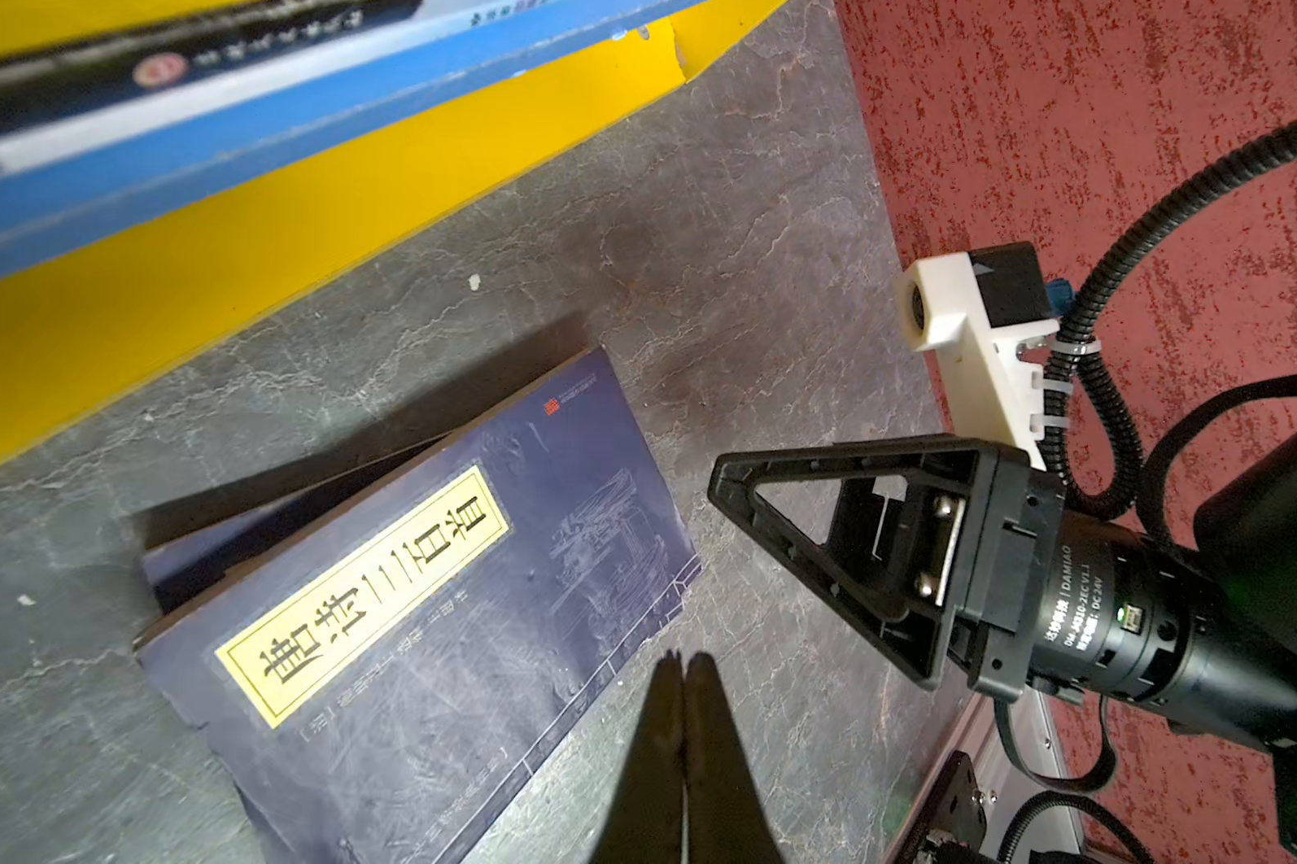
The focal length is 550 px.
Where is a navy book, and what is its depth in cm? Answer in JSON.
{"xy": [385, 669], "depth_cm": 19.1}
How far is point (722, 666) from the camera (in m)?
0.32
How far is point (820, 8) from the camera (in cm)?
53.8
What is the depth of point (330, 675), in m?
0.18
